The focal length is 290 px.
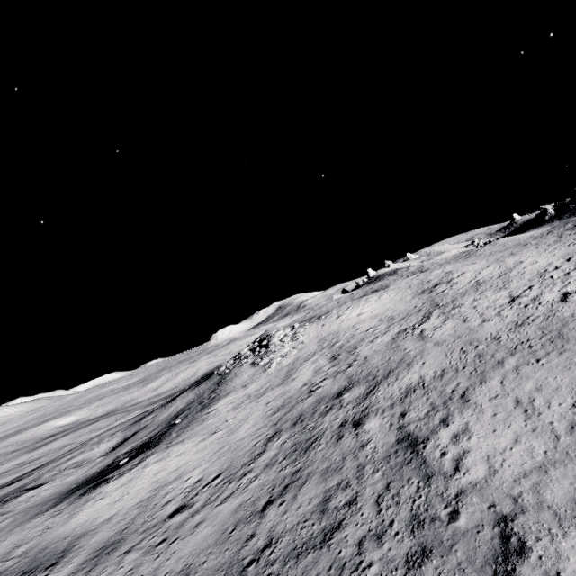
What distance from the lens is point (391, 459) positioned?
39.3ft

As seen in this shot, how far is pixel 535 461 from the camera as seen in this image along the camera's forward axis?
9.32m

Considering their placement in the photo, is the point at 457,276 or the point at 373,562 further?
the point at 457,276

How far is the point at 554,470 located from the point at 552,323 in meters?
10.9

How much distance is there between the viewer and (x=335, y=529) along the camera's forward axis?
9.90 m

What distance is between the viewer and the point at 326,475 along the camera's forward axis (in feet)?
41.4

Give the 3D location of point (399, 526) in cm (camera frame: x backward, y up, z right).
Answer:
(-905, -751, 349)

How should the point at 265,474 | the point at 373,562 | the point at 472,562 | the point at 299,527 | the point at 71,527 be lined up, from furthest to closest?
the point at 71,527, the point at 265,474, the point at 299,527, the point at 373,562, the point at 472,562

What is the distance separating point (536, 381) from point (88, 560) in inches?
869

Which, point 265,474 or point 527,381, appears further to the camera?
point 265,474

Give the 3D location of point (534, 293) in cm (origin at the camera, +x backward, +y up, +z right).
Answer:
(-2094, -43, 1790)

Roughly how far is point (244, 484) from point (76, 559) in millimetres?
8601

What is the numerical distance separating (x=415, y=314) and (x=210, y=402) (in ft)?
74.0

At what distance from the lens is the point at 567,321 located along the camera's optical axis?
52.3 feet

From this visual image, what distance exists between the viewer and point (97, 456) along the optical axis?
110ft

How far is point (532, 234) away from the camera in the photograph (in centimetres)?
4300

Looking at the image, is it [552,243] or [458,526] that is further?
[552,243]

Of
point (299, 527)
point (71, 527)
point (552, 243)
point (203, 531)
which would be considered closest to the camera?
point (299, 527)

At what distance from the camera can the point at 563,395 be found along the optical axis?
11.3m

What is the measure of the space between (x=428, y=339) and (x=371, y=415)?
8.80 m

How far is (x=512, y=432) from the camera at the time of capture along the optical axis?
1074 cm

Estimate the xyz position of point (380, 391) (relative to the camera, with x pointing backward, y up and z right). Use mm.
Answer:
(-17547, -6278, 5620)

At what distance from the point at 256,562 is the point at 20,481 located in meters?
48.3
